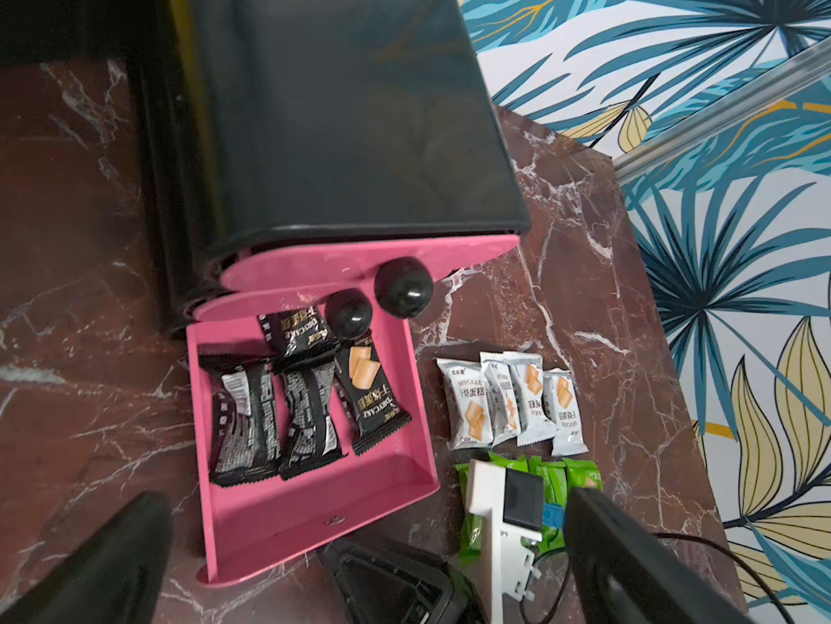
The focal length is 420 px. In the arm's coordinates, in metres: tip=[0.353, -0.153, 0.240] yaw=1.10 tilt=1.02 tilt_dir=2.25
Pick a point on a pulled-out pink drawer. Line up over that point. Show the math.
Pulled-out pink drawer: at (319, 512)
Where the gripper would land: (172, 485)
Error right in the picture ≈ 0.099 m
Error up in the picture ≈ -0.017 m
Picture right, in the arm's axes = (cos(yaw), sin(yaw)) = (cos(1.10), sin(1.10)) = (0.454, 0.891)
Picture up, in the arm's axes = (-sin(yaw), cos(yaw)) = (-0.891, 0.454)
Move = error right · picture right + error up · picture up = 0.099 · (0.454, 0.891) + (-0.017) · (-0.891, 0.454) = (0.060, 0.080) m
New position = tip + move = (0.353, -0.153) + (0.060, 0.080) = (0.413, -0.073) m
Distance to move = √(0.060² + 0.080²) = 0.100 m
Already lined up (within 0.02 m)? 0.100 ≥ 0.02, so no
